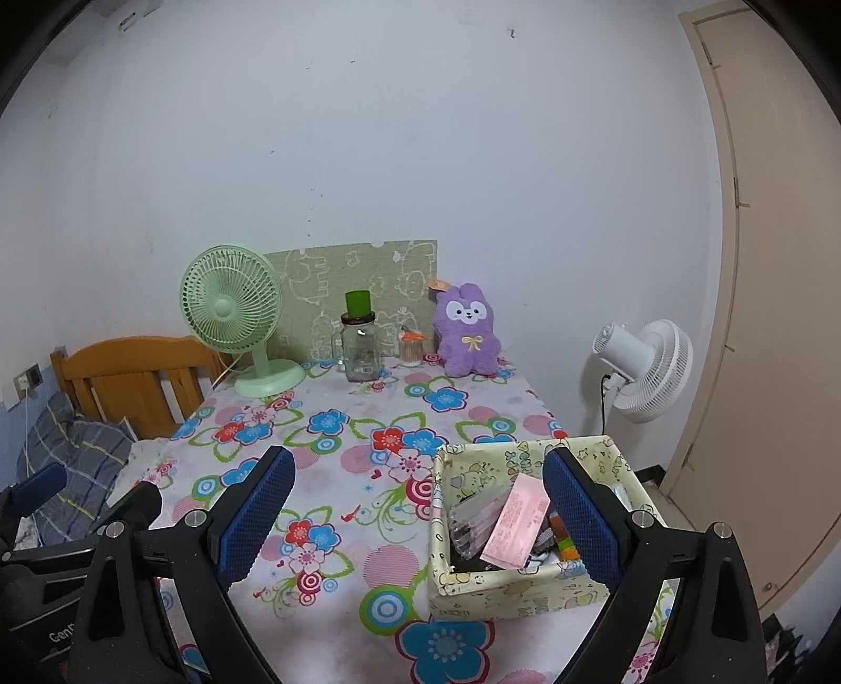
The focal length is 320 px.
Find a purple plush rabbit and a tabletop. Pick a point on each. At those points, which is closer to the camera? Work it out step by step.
Purple plush rabbit: at (468, 332), depth ~ 69.1 cm
Tabletop: at (337, 463), depth ~ 44.8 cm
Compare the depths: 44.8 < 69.1
Closer to the camera: tabletop
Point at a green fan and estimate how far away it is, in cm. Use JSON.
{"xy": [237, 321], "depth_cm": 53.5}
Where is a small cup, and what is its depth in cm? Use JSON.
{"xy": [411, 350], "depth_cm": 74.4}
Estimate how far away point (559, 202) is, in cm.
70.9
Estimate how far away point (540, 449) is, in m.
0.317
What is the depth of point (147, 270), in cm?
66.0
